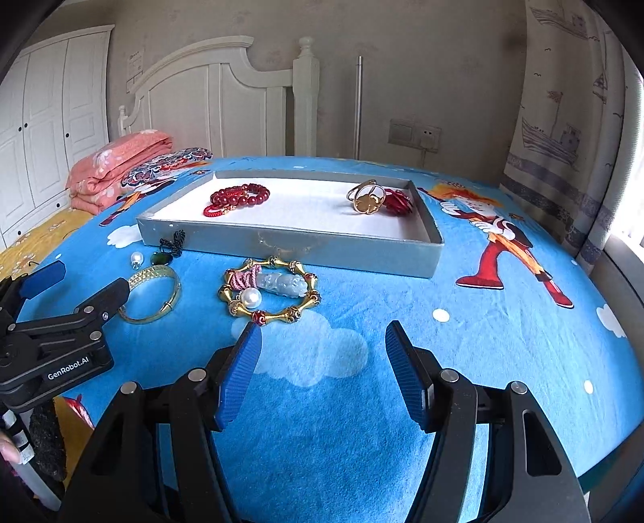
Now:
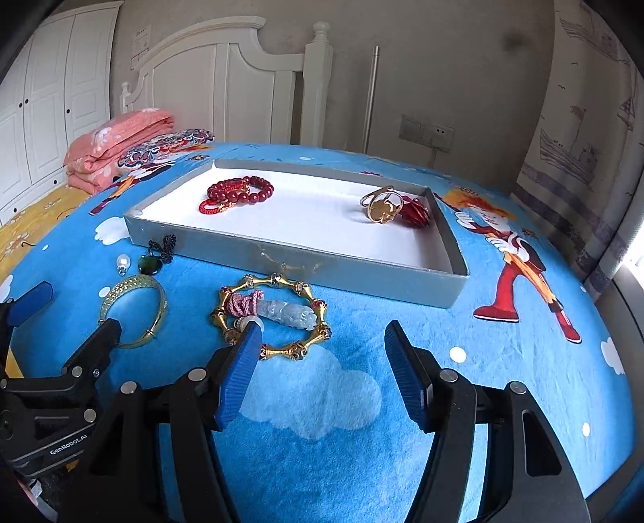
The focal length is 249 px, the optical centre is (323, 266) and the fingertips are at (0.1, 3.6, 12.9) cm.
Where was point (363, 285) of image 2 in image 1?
[350, 262]
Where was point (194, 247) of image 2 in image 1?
[201, 240]
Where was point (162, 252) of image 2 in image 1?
[173, 247]
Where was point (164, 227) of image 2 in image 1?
[174, 225]
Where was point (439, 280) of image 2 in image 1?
[418, 251]
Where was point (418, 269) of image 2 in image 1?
[397, 240]
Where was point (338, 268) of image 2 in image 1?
[328, 248]
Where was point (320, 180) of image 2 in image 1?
[311, 182]
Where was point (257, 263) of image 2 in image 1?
[256, 250]
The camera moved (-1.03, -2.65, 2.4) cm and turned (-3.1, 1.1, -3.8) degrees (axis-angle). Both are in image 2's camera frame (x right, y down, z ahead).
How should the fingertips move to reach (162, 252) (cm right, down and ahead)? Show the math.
Same point in image 1: (173, 247)
Lens distortion: too large to triangulate
Estimated depth ≈ 17.7 cm
Right of the camera ≈ -13.5 cm
Down from the camera ≈ -1.1 cm
From the fingertips = (right, down, depth) − fingertips = (-13.5, -1.1, 17.7) − (0.1, 3.6, 12.9) = (-13.6, -4.7, 4.8) cm
Between the fingers? no
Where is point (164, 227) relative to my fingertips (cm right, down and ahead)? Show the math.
Same point in image 1: (174, 225)
Lens distortion: too large to triangulate
Estimated depth ≈ 16.7 cm
Right of the camera ≈ -12.6 cm
Down from the camera ≈ -3.1 cm
From the fingertips = (right, down, depth) − fingertips = (-12.6, -3.1, 16.7) − (0.1, 3.6, 12.9) = (-12.7, -6.7, 3.8) cm
Between the fingers? no
